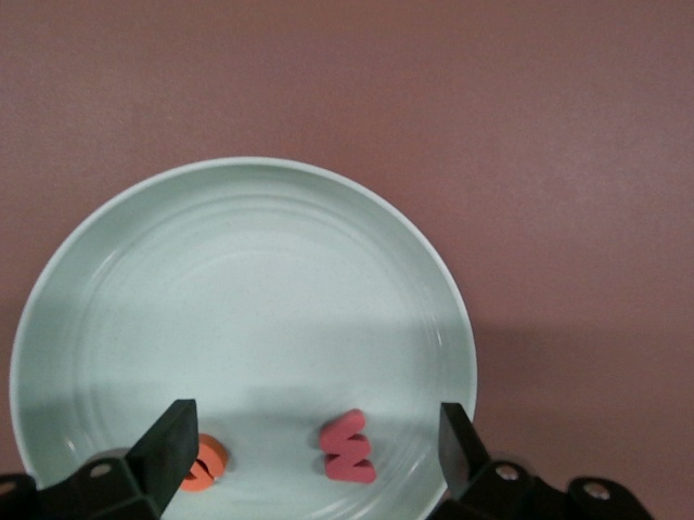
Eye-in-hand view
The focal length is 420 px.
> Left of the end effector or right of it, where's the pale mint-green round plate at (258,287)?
left
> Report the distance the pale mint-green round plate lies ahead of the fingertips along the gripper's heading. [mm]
43
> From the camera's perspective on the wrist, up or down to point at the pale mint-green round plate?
up
